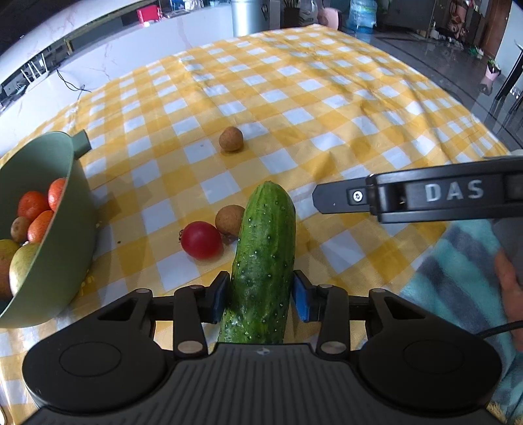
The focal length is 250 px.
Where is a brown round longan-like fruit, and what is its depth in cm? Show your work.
Pixel: (229, 220)
Endpoints: (224, 235), (232, 204)
Span in pixels = sqrt((232 - 224)**2 + (235 - 204)**2) = 32 px
Physical span ~ 2.4 cm
Distance = focal length * physical span / span in pixels = 250 * 2.4 / 32 = 18.8 cm
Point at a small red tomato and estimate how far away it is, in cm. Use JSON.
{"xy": [201, 239], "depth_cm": 17.4}
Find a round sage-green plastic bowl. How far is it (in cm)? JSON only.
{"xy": [75, 209], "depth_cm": 13.9}
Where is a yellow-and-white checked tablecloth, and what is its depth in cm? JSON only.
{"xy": [327, 108], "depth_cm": 28.4}
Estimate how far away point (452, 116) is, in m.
0.300
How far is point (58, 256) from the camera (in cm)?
11.9
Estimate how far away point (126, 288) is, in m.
0.173
